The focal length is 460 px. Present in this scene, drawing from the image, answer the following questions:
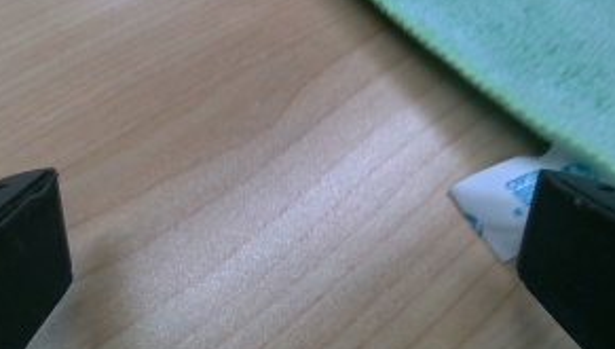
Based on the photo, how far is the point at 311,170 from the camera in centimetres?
11.4

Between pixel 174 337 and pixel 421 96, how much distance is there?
87 millimetres

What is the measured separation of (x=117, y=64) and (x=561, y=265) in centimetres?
11.5

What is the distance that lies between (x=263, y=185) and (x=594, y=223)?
67 mm

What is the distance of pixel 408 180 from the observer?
11.5 centimetres

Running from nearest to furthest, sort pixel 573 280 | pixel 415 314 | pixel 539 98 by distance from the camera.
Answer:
pixel 573 280, pixel 415 314, pixel 539 98

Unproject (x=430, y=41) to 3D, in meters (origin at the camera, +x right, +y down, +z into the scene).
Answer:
(0.033, -0.036, 0.130)

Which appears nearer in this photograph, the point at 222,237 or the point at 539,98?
the point at 222,237

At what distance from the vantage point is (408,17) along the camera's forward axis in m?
0.134

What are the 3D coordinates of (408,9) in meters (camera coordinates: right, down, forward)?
(0.029, -0.047, 0.136)

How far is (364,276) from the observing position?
104 mm

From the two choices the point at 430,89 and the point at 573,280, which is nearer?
the point at 573,280

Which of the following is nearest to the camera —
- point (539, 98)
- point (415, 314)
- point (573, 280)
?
point (573, 280)

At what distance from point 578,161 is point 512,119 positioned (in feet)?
0.060

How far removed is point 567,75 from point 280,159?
0.081 meters

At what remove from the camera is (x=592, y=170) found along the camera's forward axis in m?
0.117

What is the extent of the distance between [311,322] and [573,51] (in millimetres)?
104

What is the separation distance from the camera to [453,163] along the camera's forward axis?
11.8 cm

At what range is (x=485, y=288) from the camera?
0.105 m

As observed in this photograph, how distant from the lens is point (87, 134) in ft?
0.374

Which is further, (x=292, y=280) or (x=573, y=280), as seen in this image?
(x=292, y=280)

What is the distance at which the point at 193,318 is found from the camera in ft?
0.316

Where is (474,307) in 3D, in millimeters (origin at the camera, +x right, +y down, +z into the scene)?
(36, 29, 103)
